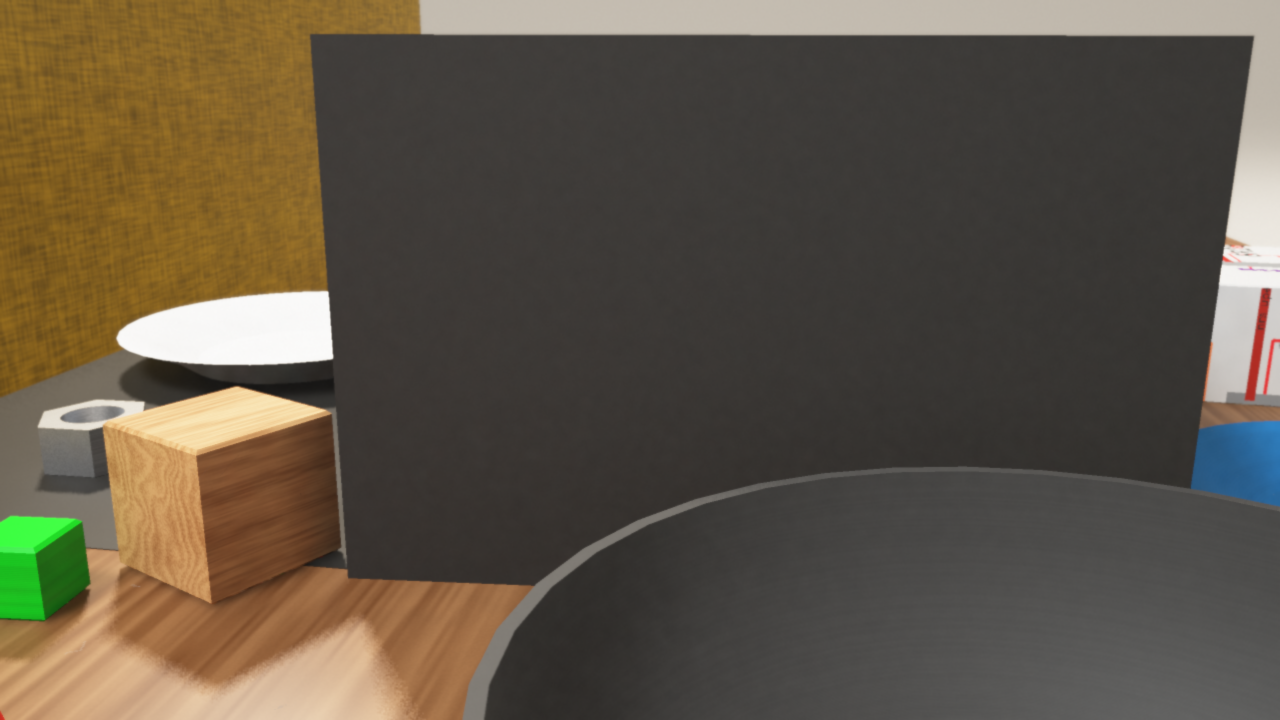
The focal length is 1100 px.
Input: Now find how far the nut at (78, 439) is from the plate at (242, 338). Measure in cm.
Output: 22.2 cm
Input: What distance is the nut at (78, 439) from the camera at? Measure in cm.
Output: 43.9 cm
Input: Depth to the plate at (242, 338), please. Measure in cm.
Output: 65.6 cm
